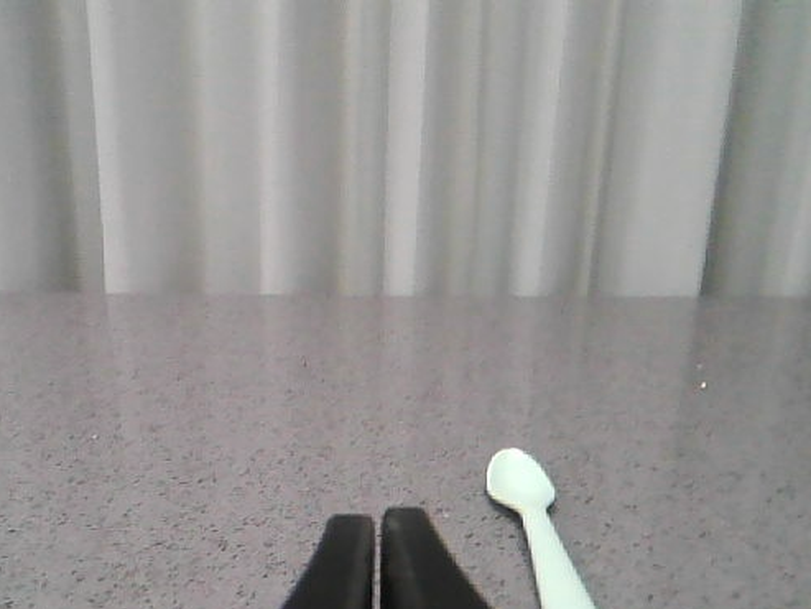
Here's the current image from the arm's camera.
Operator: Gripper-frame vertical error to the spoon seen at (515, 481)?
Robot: 13.0 cm down
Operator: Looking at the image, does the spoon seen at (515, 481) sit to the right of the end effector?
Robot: yes
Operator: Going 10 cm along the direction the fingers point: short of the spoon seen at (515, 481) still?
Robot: yes
